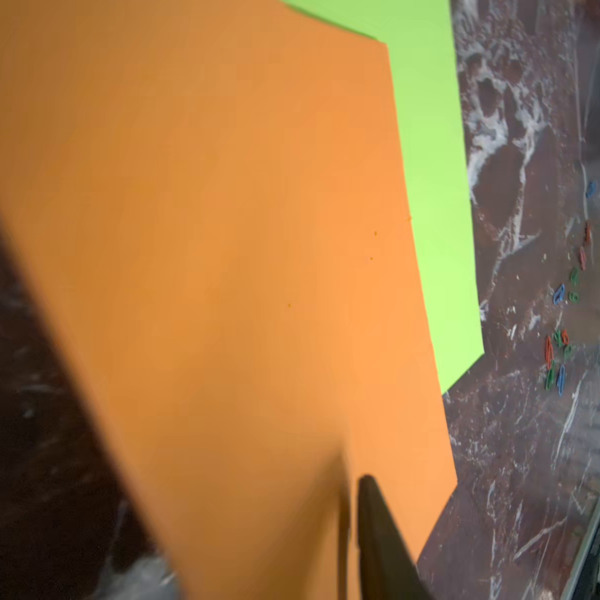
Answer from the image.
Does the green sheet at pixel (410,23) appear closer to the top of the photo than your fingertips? Yes.
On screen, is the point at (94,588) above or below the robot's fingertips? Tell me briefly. In the image, the point at (94,588) is below the robot's fingertips.
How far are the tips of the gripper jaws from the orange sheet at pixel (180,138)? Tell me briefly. I'd put it at 0.095 meters.
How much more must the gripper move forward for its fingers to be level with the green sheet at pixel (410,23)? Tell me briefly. 0.119 meters from the fingertips.
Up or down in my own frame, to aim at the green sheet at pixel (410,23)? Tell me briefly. Up, toward the green sheet at pixel (410,23).
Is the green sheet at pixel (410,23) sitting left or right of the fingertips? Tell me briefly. It's right for the green sheet at pixel (410,23).
